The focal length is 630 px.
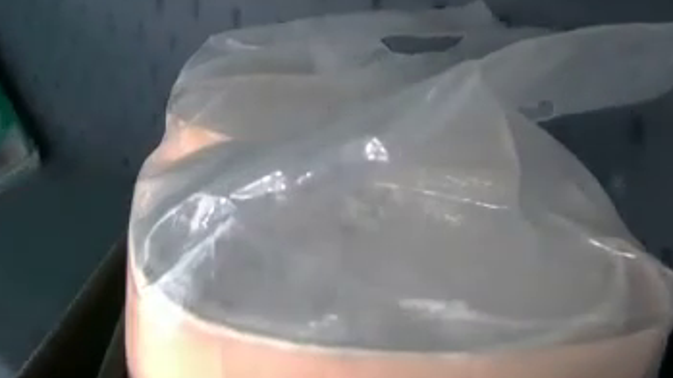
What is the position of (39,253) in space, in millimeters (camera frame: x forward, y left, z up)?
(454, 223, -48)

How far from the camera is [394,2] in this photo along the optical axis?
0.268 metres

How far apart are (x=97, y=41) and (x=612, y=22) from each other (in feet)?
1.004

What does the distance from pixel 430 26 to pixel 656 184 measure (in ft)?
0.349

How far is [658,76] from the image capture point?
0.217 m

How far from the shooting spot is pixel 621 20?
0.222 m

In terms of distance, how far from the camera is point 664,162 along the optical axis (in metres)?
0.239

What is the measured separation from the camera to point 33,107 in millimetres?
501

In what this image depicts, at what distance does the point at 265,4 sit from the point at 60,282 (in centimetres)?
25.7

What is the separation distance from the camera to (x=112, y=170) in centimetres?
47.5

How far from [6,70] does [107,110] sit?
120 mm

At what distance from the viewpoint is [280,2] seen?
30.1 cm

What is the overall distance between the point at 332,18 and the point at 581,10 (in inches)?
4.01

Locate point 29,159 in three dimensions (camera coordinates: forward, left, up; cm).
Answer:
(53.4, 26.8, 2.6)

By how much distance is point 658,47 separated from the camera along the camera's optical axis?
0.698 ft

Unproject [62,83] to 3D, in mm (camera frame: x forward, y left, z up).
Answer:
(455, 201, 77)

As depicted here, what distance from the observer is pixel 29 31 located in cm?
44.1

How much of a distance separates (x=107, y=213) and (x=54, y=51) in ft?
0.406
